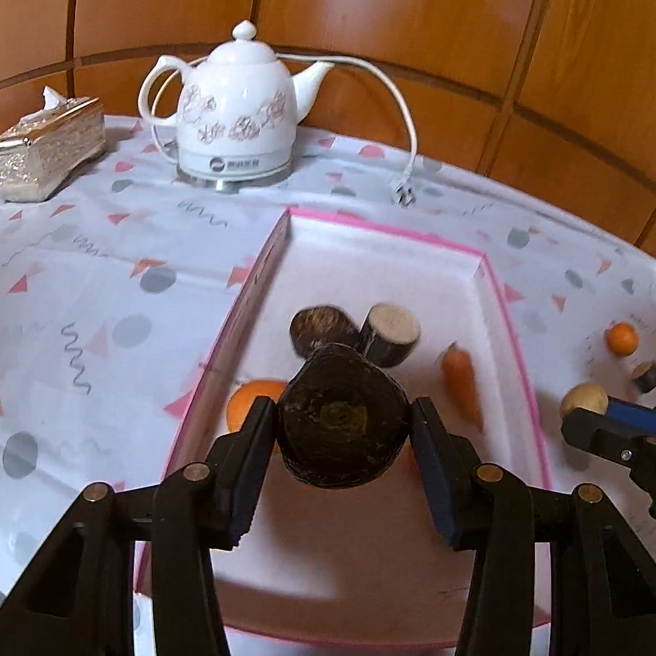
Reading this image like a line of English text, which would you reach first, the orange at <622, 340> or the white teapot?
The white teapot.

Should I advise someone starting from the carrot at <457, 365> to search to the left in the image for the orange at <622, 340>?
No.

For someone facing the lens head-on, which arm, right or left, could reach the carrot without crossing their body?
Left.

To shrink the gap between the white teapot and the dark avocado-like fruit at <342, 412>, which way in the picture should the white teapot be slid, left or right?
Right.

